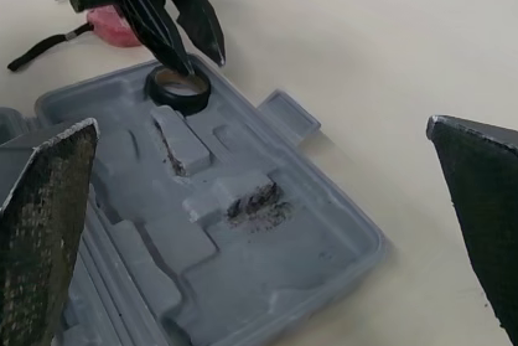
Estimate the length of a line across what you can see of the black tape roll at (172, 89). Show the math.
Actual span ≈ 4.3 cm
Edge pixels: (145, 89), (209, 91)
Span in pixels = √((209 − 145)² + (91 − 89)²) = 64 px
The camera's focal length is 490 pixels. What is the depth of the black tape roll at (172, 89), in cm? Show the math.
Distance from the camera = focal length × actual span ÷ span in pixels = 490 × 4.3 ÷ 64 = 32.9 cm
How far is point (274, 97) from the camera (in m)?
0.312
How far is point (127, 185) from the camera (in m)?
0.266
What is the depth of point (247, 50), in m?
0.388
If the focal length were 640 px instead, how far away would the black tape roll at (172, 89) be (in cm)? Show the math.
Distance from the camera = focal length × actual span ÷ span in pixels = 640 × 4.3 ÷ 64 = 43.0 cm
